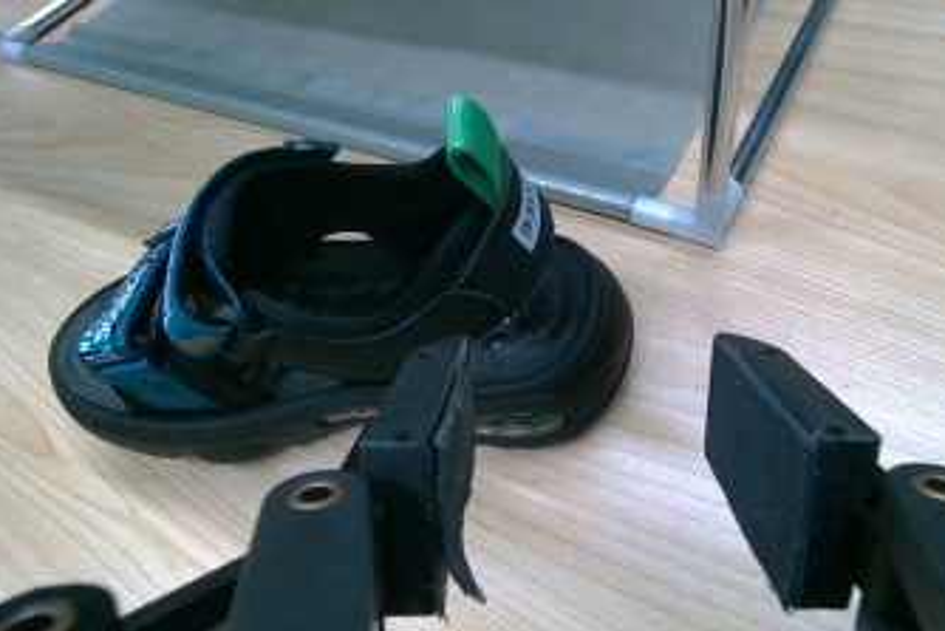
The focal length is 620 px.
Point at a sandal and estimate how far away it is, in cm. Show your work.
Pixel: (329, 261)
Endpoints: (102, 290), (605, 266)
Size in the image = sqrt((605 - 102)^2 + (290 - 266)^2) = 504 px
Actual size ≈ 17.4 cm
Distance = focal length * actual size / size in the image = 620 * 17.4 / 504 = 21.4 cm
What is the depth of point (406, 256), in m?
0.212
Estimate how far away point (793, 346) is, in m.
0.203
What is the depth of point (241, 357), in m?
0.157
